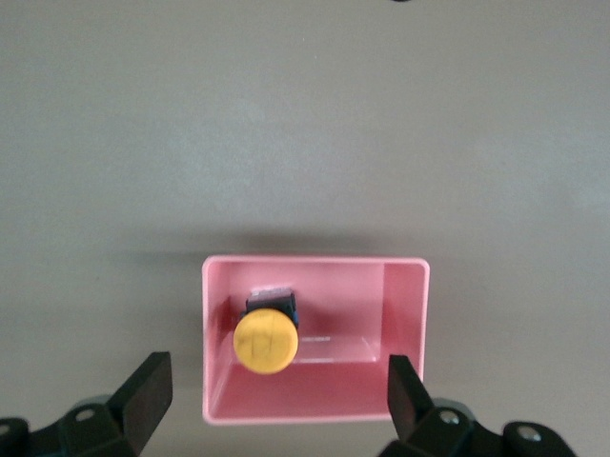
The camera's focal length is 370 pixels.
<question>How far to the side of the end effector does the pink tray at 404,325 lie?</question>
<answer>It comes to 8.2 centimeters right.</answer>
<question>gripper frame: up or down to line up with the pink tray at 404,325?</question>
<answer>Move down.</answer>
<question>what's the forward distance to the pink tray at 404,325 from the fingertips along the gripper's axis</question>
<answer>10.0 centimeters in the pointing direction.</answer>
